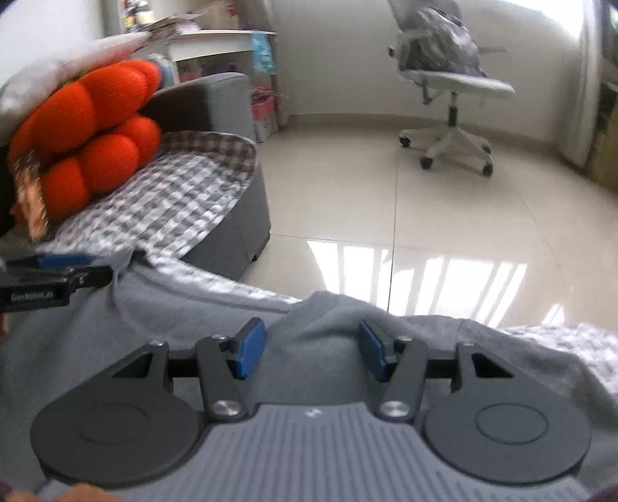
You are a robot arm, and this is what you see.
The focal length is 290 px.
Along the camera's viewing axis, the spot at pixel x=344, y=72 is one hundred sixty-six centimetres out.
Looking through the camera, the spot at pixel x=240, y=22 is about one hundred thirty-nine centimetres away.
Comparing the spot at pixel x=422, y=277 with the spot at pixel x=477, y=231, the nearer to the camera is the spot at pixel x=422, y=277.
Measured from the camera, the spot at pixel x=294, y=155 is one hundred forty-nine centimetres away.
